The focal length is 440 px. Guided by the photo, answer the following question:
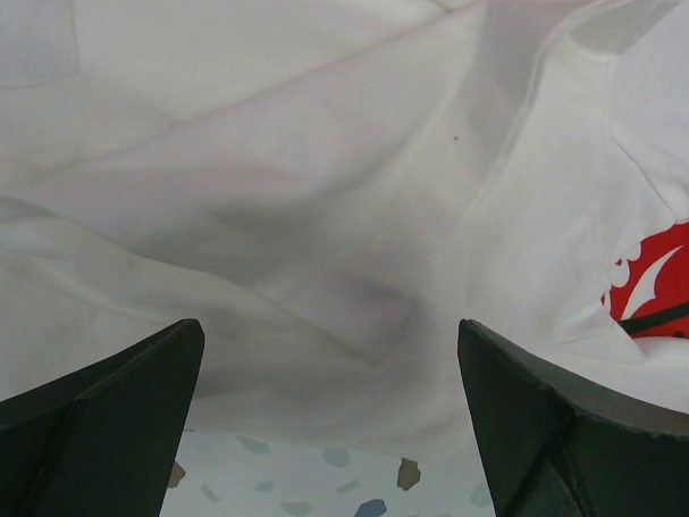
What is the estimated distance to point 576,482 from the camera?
72mm

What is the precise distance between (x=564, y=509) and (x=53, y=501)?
0.087m

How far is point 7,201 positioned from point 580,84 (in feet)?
0.723

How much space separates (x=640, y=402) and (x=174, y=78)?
6.45 inches

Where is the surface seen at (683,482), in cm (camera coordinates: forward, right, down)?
(5.1, 4.0, 2.7)

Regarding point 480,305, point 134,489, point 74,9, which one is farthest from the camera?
point 480,305

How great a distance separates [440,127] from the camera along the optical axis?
0.558 ft

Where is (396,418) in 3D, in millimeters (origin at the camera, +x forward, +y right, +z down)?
(196, 23, 71)

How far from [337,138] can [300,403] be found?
0.111 metres

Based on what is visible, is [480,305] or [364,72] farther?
[480,305]

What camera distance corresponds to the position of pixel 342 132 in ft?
0.545

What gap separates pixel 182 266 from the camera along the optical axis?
17.0 cm

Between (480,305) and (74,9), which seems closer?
(74,9)

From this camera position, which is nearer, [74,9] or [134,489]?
[134,489]

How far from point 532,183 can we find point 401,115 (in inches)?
2.43

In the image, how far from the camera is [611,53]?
0.171m

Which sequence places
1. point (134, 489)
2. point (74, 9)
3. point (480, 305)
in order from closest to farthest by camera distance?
point (134, 489), point (74, 9), point (480, 305)

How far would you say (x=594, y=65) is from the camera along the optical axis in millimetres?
172

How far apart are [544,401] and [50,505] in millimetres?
88

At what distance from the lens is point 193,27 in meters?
0.153

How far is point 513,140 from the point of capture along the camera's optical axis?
175 mm

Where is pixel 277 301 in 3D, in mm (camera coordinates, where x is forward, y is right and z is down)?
(178, -27, 17)

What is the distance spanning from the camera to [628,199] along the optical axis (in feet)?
0.610
